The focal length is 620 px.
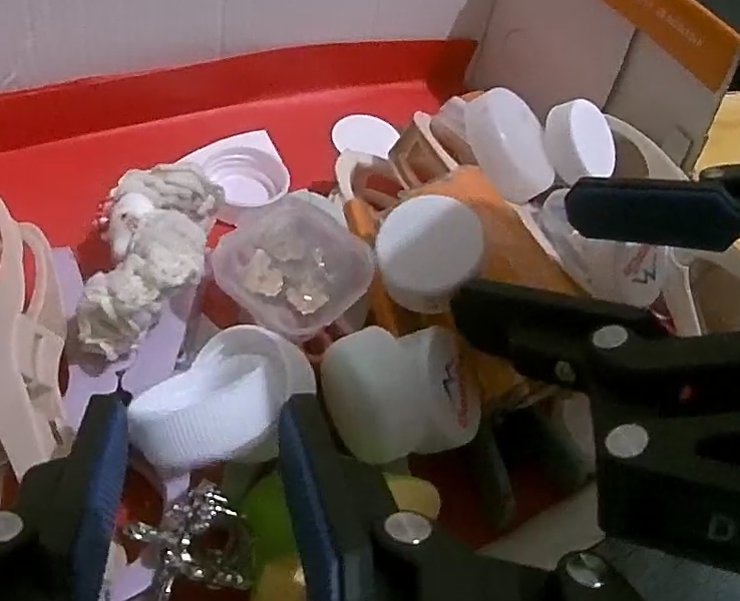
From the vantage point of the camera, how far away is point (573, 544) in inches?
5.14

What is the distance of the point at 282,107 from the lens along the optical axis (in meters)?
0.26

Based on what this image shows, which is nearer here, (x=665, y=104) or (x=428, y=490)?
(x=428, y=490)

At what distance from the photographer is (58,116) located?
0.20m

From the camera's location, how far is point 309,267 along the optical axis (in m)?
0.15

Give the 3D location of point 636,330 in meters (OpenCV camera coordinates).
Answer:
(0.054, 0.006, 0.115)

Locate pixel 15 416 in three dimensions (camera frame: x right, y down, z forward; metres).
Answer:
(-0.075, 0.027, 0.115)

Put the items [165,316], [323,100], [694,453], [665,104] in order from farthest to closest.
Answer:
[323,100]
[665,104]
[165,316]
[694,453]

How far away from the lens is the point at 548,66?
0.26 m

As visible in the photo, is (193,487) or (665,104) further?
(665,104)

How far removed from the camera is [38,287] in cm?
14.3

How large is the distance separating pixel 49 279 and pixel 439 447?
4.31 inches

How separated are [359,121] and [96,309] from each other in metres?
0.17

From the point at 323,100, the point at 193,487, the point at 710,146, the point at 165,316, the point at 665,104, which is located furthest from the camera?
the point at 710,146

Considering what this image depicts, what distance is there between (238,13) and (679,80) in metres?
0.17

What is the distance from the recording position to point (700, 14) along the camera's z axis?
7.24 inches

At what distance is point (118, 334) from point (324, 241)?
0.06m

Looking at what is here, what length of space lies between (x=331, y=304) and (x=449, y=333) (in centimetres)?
3.1

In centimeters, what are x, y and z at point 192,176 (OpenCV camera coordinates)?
(-5.3, -3.7, 17.6)

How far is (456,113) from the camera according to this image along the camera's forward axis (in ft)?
0.68

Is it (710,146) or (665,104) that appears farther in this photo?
(710,146)

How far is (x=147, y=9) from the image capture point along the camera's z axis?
197 mm

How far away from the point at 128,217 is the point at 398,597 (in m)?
0.12
